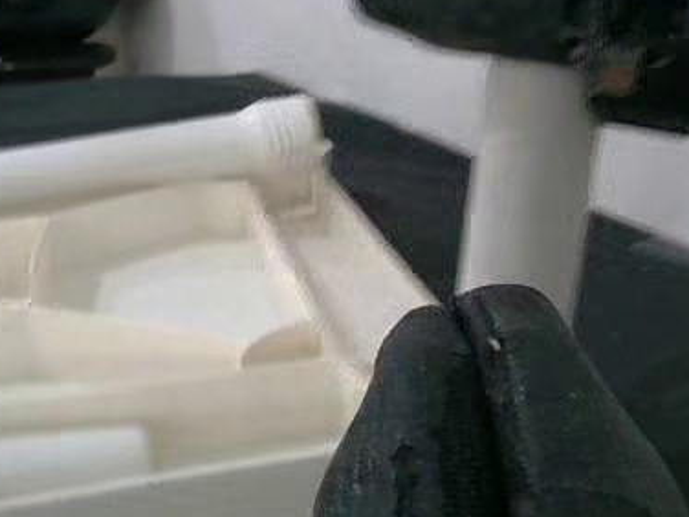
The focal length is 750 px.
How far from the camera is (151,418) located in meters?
0.231

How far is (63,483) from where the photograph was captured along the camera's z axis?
19.9 cm

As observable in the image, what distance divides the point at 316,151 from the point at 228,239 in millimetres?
74

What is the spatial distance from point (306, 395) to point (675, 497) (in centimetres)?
19.0

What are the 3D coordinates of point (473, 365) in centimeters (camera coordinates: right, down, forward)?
(1.3, 1.1, 7.5)

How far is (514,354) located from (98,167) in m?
0.376

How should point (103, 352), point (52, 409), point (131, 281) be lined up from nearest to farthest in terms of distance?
1. point (52, 409)
2. point (103, 352)
3. point (131, 281)

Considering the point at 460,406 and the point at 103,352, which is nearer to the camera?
the point at 460,406

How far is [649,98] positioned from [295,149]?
279mm

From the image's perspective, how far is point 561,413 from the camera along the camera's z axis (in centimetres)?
6.4

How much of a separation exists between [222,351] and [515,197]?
121 mm

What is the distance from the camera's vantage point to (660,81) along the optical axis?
17.0cm

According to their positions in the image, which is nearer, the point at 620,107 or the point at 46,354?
the point at 620,107

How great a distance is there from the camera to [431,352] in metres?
0.076

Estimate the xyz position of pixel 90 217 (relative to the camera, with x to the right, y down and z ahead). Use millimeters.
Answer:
(-128, -21, 392)

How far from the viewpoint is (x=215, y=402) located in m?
0.237

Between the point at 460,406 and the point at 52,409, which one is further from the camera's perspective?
the point at 52,409

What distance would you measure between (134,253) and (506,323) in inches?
13.20

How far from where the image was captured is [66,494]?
19.0cm

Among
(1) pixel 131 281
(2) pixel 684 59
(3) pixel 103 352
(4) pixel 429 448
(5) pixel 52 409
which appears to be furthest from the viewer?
(1) pixel 131 281

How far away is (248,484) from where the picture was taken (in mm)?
204

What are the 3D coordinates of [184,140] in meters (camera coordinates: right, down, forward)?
(-0.089, -0.066, 0.425)

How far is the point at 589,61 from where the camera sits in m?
0.176
